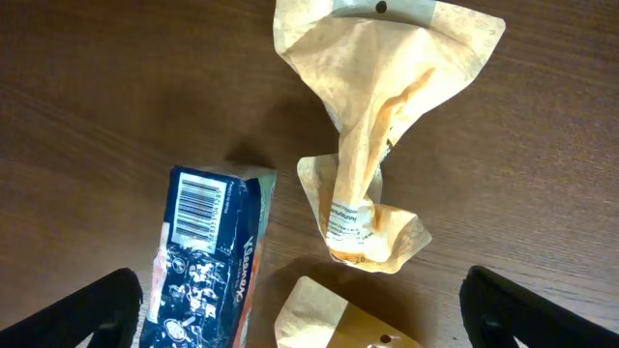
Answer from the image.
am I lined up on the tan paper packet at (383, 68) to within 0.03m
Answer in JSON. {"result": false}
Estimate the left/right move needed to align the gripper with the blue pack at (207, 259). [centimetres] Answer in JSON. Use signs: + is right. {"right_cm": -6.3}
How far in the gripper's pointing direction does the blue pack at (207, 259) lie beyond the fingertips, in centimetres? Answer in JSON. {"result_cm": 8.1}
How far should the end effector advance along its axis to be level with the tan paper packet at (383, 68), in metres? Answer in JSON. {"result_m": 0.131}
